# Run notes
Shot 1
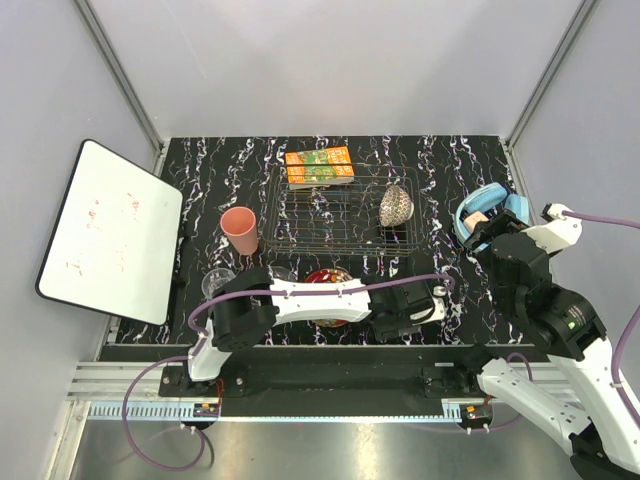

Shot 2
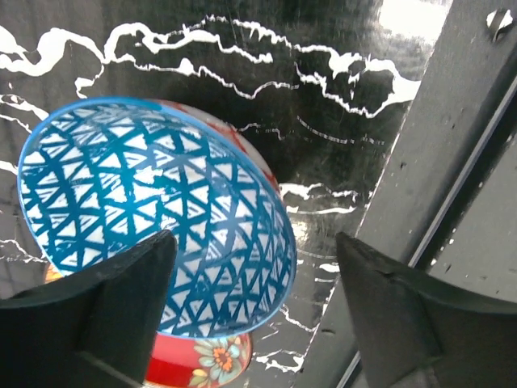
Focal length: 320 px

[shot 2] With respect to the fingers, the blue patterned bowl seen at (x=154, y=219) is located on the left.
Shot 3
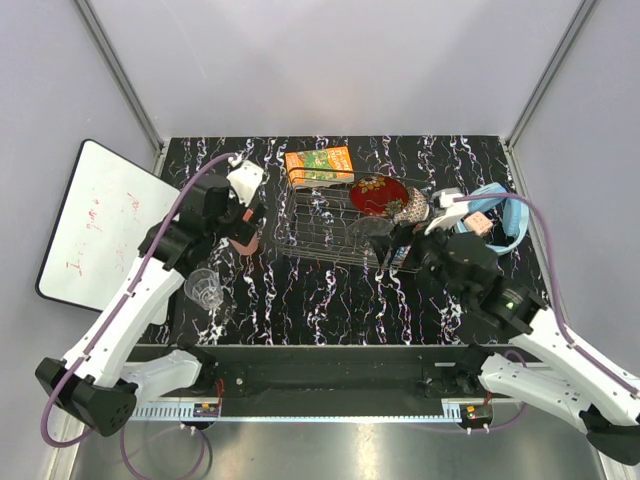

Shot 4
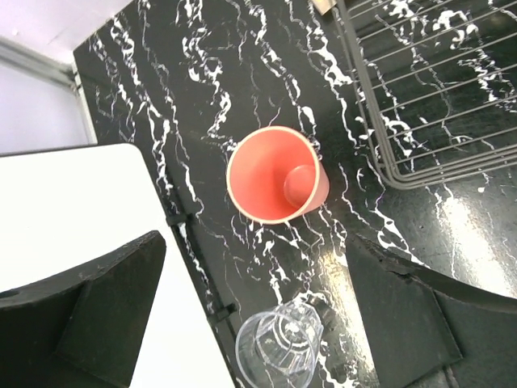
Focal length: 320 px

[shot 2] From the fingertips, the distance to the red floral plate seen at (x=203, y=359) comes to six inches.
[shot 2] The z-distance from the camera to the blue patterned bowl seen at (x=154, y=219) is seven inches.
